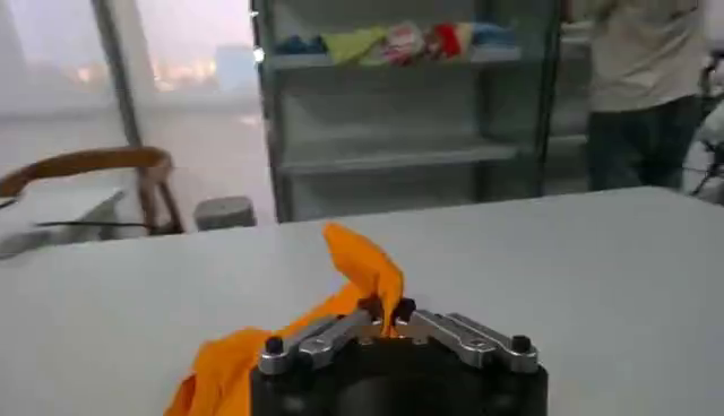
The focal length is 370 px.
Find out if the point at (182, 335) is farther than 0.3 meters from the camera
Yep.

